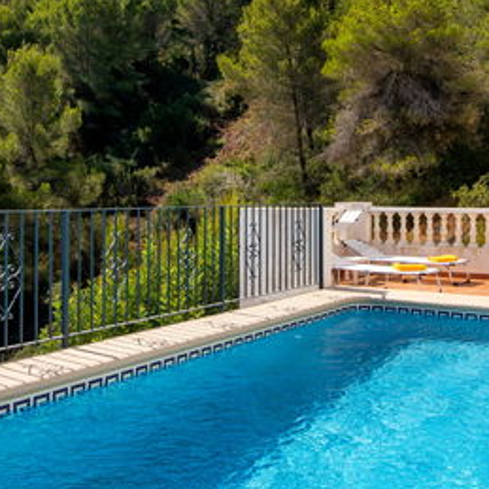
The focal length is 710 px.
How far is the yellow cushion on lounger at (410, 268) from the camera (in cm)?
822.7
